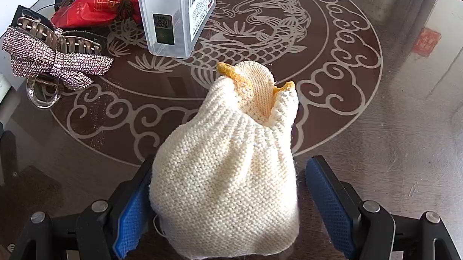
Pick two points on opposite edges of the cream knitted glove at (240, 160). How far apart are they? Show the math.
Physical size ≈ 5.4 cm
Edge pixels: (153, 161), (293, 160)
Size in pixels = √((293 − 153)² + (161 − 160)²) = 140 px
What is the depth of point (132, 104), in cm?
15.1
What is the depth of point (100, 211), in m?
0.066
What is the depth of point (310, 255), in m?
0.094
